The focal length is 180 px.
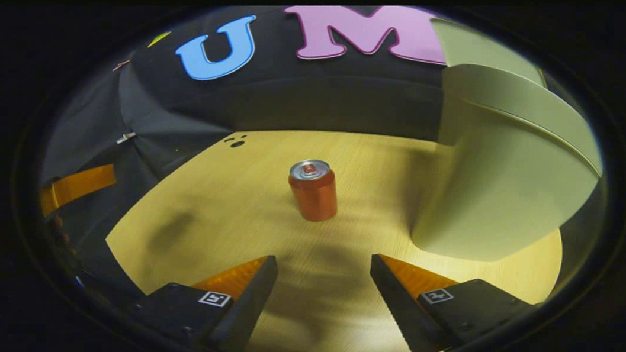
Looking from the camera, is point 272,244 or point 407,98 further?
point 407,98

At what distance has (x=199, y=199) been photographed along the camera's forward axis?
380 millimetres

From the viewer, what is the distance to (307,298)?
0.179m

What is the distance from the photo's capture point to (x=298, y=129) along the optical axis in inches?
24.64

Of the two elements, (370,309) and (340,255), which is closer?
(370,309)

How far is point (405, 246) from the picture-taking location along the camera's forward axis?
226mm

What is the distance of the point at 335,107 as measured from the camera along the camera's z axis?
0.500 m

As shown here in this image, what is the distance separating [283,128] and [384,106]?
366 mm

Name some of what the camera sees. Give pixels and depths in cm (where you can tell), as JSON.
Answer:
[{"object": "back wall", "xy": [326, 100], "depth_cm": 48.8}, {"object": "bin", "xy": [498, 193]}, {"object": "table", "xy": [225, 187], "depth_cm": 39.8}, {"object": "can", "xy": [313, 191], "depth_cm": 24.2}]

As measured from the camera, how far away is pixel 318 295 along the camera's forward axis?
0.181 metres

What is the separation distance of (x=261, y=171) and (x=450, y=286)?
0.440 metres

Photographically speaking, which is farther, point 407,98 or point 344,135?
point 344,135

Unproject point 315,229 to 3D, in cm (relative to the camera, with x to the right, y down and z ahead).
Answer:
(0.4, 9.8, 27.8)

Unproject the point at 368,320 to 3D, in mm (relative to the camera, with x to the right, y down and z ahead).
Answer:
(67, 198, 138)

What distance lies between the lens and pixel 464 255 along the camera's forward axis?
0.164 m

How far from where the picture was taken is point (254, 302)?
0.244ft

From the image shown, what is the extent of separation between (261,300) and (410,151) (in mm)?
515

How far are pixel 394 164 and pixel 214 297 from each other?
44.3cm
